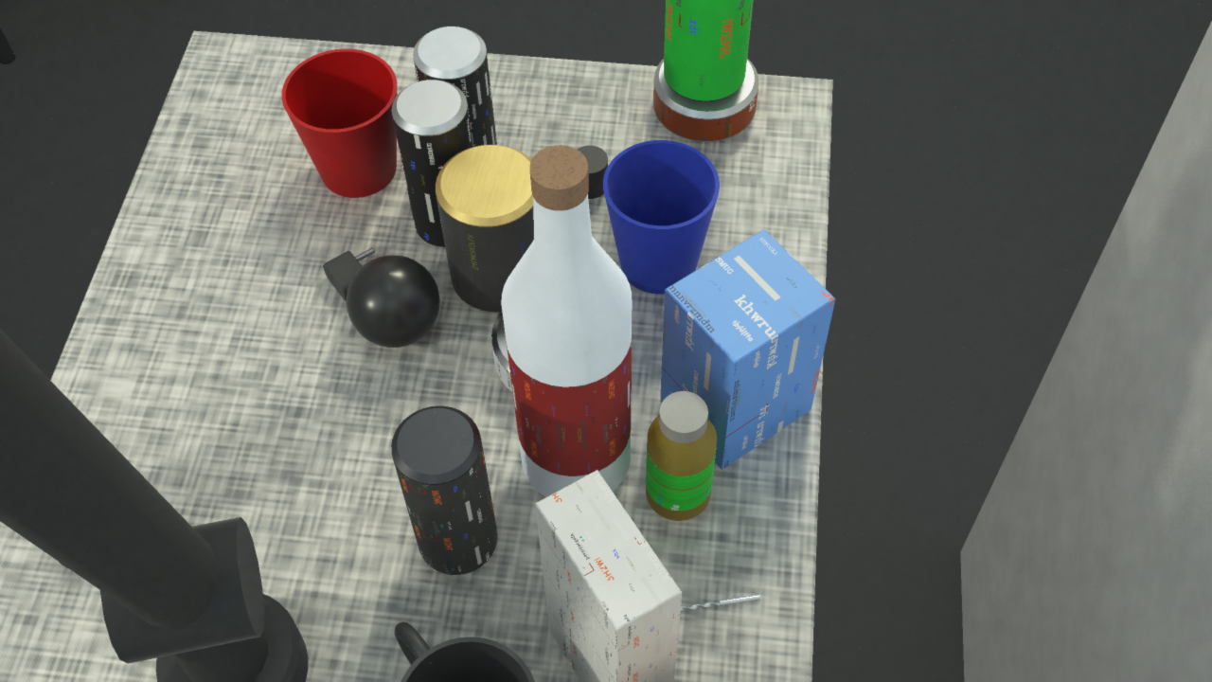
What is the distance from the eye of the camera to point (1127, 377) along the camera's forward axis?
3.920ft

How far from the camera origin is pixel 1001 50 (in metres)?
2.396

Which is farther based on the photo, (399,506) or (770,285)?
(399,506)

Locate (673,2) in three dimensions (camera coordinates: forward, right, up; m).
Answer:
(1.016, 0.050, 0.252)

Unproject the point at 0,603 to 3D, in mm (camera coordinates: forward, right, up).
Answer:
(890, -395, -172)

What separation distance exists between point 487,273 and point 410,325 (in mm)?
66

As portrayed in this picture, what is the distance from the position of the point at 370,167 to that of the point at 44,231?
1.351 meters

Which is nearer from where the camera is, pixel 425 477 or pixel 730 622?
pixel 425 477

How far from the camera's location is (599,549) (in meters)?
0.711

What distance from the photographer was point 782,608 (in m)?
0.883

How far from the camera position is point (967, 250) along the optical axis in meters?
2.149

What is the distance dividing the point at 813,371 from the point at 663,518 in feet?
0.465

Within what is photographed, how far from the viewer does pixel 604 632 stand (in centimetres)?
71.8

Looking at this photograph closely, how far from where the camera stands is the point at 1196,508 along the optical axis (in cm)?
100.2

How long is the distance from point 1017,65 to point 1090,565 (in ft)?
4.402

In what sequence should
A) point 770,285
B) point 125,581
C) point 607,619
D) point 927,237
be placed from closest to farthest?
point 125,581 → point 607,619 → point 770,285 → point 927,237

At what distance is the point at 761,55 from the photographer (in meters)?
2.396

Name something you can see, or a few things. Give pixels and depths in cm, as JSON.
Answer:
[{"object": "box", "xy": [606, 587], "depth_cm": 69.9}, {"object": "can", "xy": [446, 489], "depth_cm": 79.7}]
